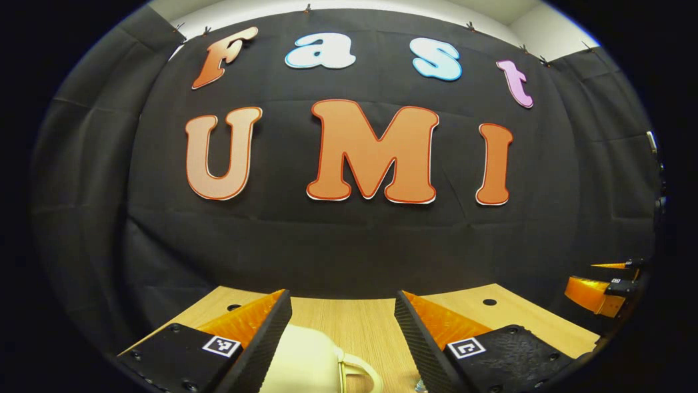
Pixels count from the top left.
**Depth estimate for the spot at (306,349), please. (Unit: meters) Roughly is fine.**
Approx. 0.29 meters.

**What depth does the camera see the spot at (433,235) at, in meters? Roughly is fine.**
Approx. 0.67 meters.

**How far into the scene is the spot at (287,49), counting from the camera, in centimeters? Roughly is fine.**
Approx. 59 centimeters.

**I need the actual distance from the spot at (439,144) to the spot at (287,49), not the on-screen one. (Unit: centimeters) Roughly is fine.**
Approx. 67 centimeters.

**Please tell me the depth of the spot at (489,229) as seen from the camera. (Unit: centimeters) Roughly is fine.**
Approx. 68 centimeters.

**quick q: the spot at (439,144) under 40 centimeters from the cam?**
No.

